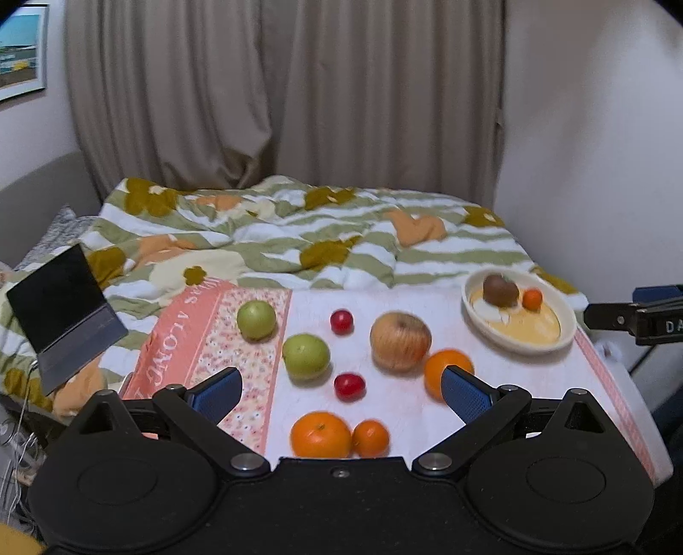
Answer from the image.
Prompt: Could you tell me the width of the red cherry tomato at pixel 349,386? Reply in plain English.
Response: My estimate is 0.03 metres.

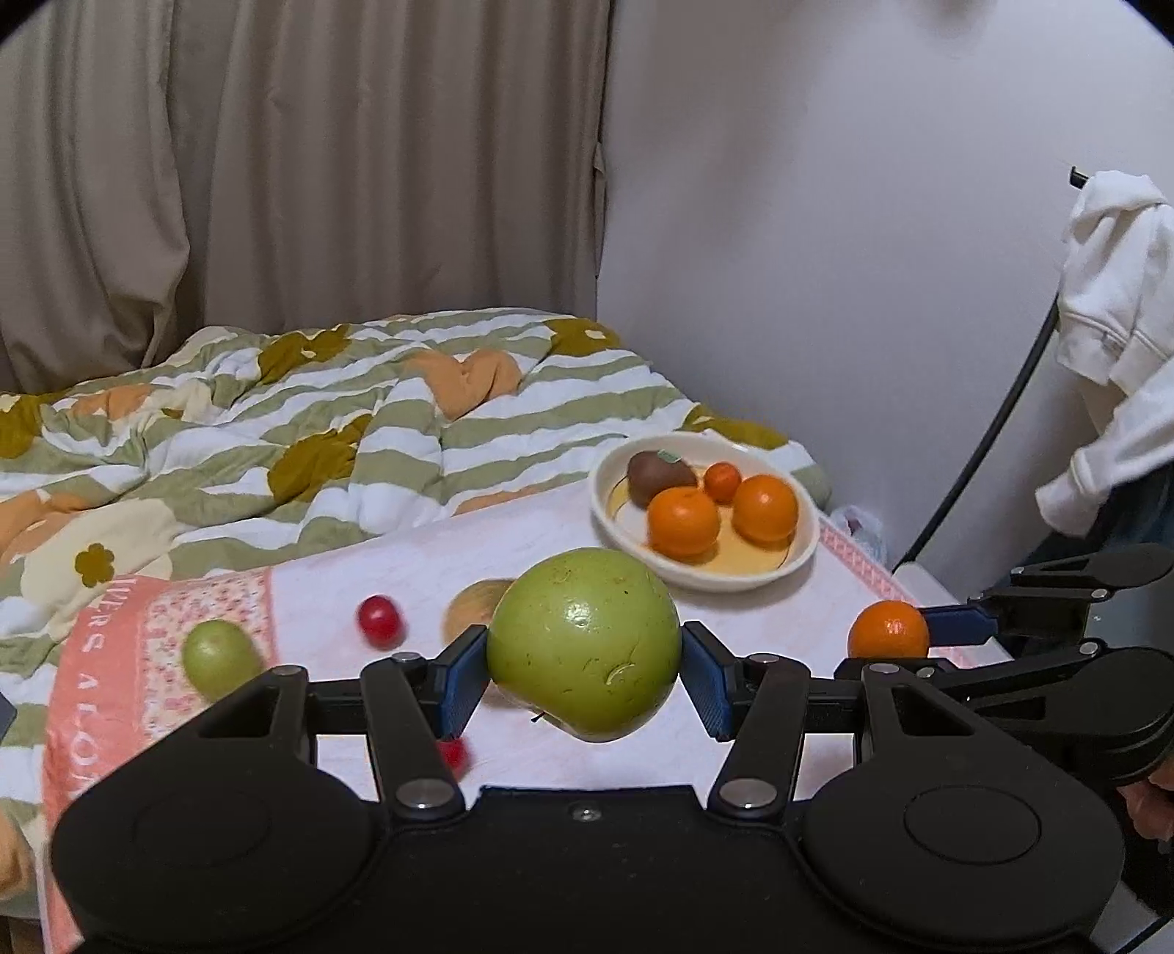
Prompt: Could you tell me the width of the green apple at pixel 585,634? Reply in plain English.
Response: My estimate is 0.05 metres.

